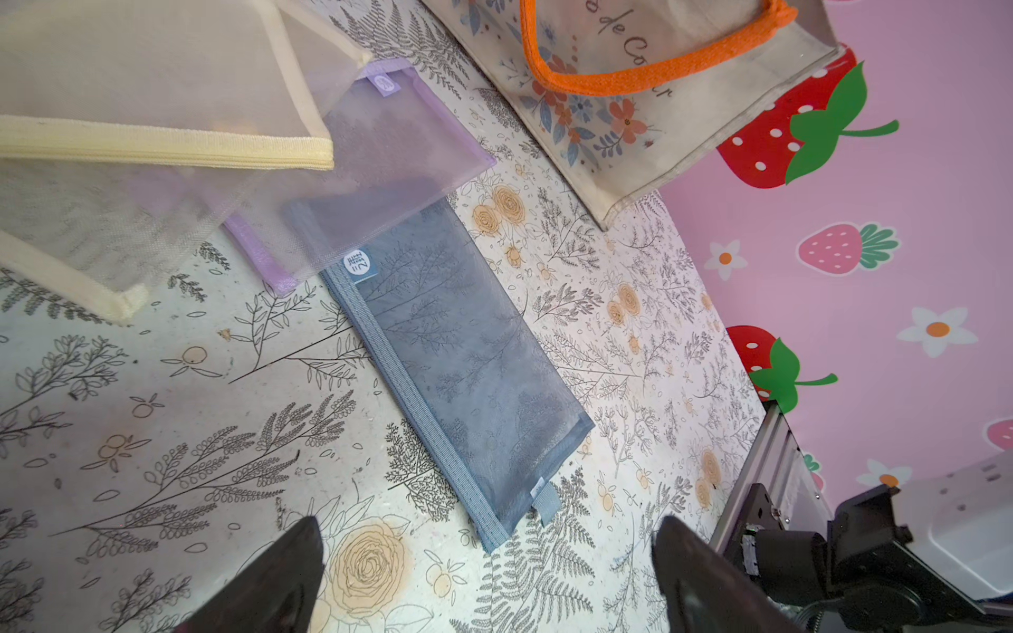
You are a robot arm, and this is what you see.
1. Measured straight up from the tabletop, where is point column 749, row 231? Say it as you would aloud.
seven centimetres
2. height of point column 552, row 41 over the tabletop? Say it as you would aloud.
nine centimetres
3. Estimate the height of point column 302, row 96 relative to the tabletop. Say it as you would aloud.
zero centimetres
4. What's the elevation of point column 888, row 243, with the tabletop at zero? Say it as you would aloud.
nineteen centimetres
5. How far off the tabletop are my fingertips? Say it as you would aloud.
twelve centimetres
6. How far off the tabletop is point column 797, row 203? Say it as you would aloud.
thirteen centimetres
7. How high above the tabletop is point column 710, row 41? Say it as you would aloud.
seventeen centimetres
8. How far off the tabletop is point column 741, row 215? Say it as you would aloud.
seven centimetres
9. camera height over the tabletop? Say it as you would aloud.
twenty-one centimetres
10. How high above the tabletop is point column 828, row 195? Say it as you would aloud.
sixteen centimetres
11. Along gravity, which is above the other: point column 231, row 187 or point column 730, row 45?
point column 730, row 45
